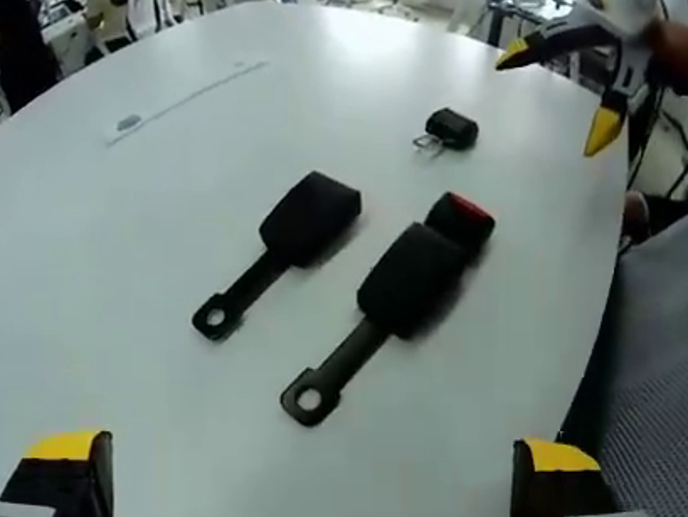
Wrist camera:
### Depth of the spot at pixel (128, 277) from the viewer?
I'd estimate 26.3 cm.

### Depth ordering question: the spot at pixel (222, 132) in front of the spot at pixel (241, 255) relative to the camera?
No.

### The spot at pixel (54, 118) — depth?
That's 46.4 cm.

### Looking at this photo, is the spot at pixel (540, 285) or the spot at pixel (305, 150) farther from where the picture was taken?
The more distant is the spot at pixel (305, 150).

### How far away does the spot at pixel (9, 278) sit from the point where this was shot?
That's 25.1 cm.

